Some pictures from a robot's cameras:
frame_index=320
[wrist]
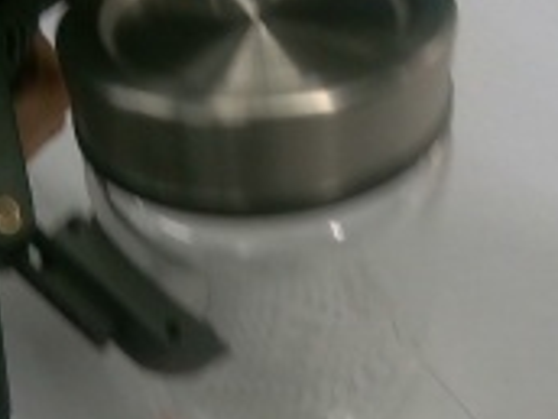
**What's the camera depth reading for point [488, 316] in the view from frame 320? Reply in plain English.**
Its depth is about 0.278 metres.

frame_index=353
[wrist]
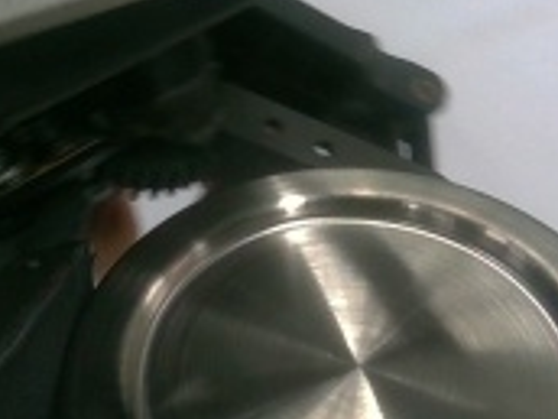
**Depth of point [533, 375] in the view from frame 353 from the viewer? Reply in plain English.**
I'd estimate 0.076 metres.

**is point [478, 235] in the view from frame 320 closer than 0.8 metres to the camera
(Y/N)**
Y

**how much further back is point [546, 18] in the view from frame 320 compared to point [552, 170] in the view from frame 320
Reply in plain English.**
About 0.081 metres further away.

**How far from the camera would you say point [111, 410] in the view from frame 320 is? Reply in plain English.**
Roughly 0.265 metres from the viewpoint.

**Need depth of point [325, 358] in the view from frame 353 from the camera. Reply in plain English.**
Around 0.077 metres.

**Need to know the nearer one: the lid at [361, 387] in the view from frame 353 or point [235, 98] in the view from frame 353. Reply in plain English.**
The lid at [361, 387] in the view from frame 353.

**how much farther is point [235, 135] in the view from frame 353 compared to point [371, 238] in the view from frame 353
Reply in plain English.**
About 0.031 metres further away.

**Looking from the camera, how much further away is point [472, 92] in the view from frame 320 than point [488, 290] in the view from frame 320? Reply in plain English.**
Looks like 0.087 metres.

